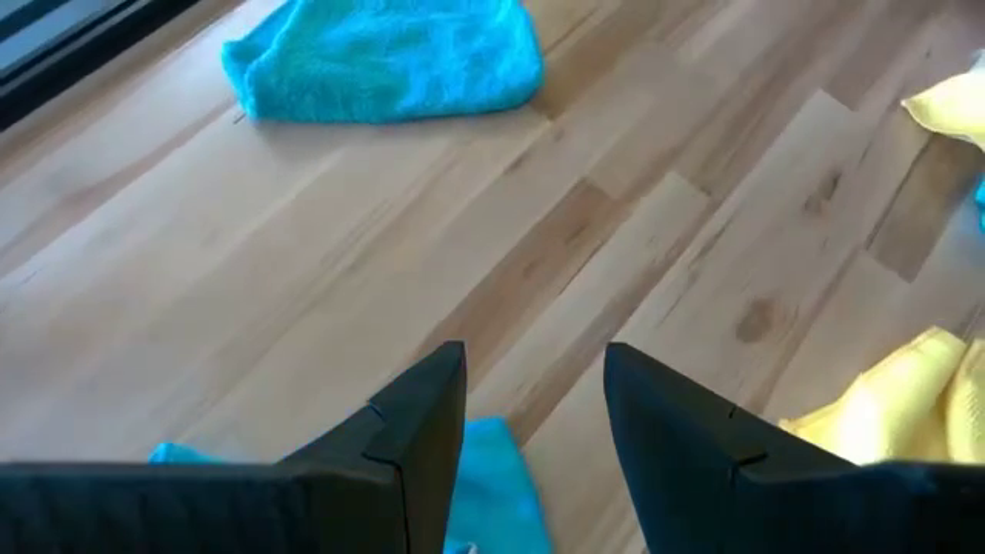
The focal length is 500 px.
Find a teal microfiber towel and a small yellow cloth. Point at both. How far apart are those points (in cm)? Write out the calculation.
Teal microfiber towel: pixel (343, 60), depth ≈ 35.3 cm
Small yellow cloth: pixel (908, 414), depth ≈ 27.7 cm
Difference across the image ≈ 41.2 cm
Depth difference = 35.3 − 27.7 = 7.6 cm
Total distance = √(difference across the image² + depth difference²) = √(41.2² + 7.6²) = 41.9 cm
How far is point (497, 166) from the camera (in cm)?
35.3
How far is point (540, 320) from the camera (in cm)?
32.0
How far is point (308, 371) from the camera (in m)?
0.303
